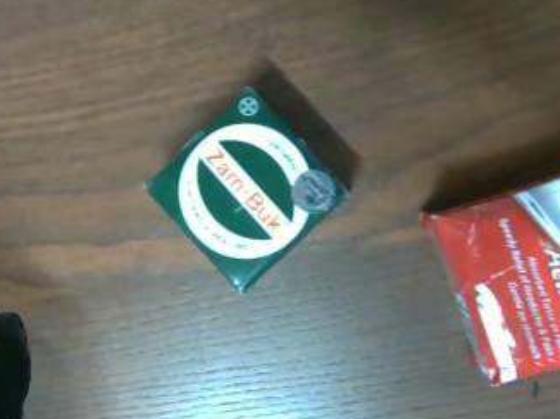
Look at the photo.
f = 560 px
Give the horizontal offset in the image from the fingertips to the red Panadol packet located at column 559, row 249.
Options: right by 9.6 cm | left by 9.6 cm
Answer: right by 9.6 cm
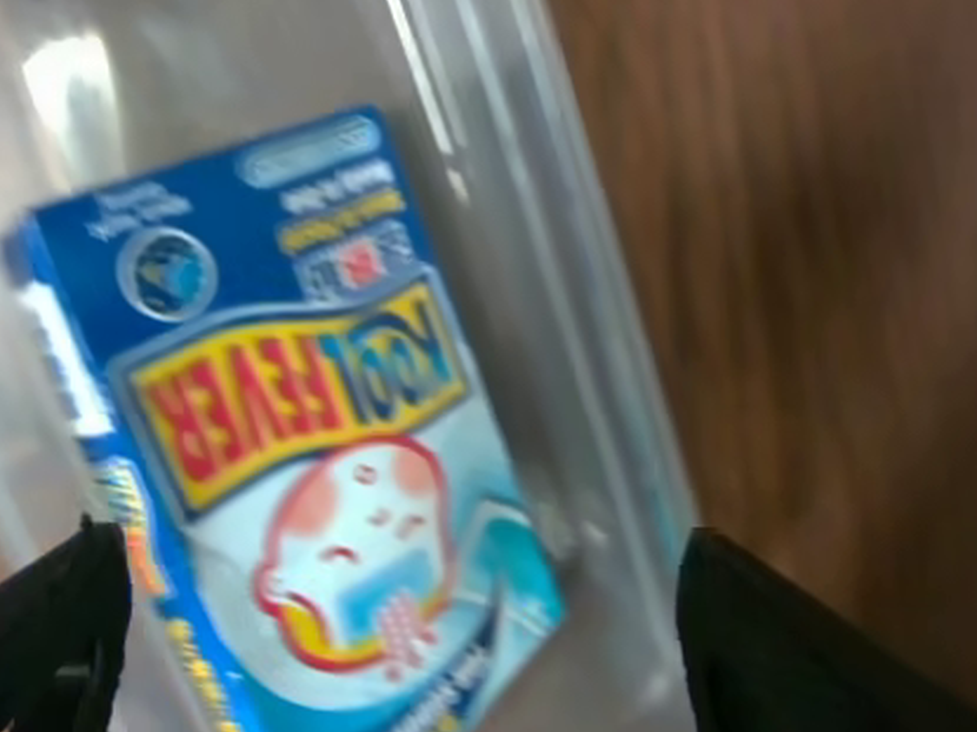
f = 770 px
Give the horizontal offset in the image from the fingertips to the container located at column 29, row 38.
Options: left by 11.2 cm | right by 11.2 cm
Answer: left by 11.2 cm
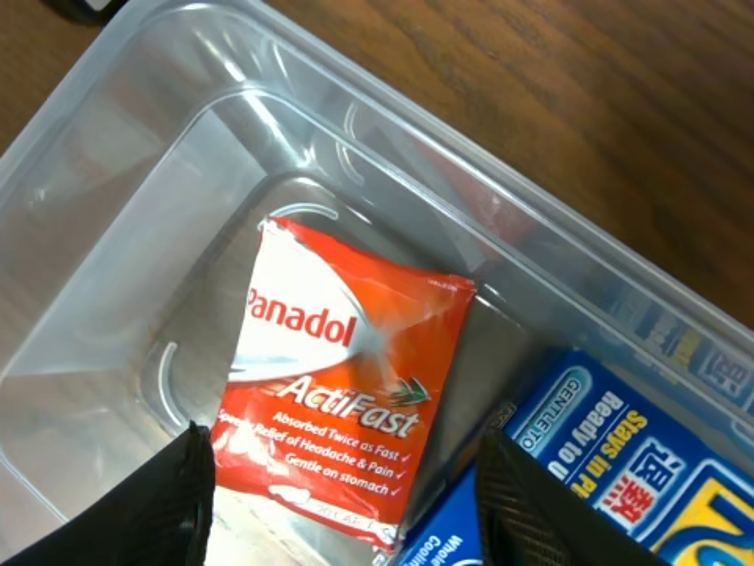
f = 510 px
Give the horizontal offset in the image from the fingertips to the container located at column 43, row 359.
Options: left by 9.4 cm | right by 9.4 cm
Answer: left by 9.4 cm
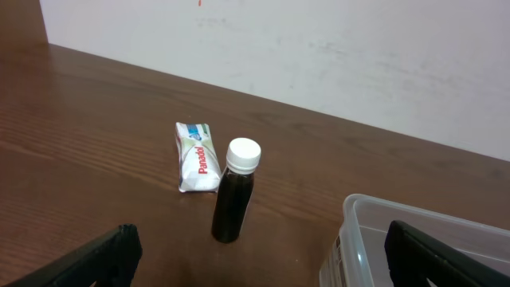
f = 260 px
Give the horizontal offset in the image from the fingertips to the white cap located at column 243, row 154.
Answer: left by 1.1 cm
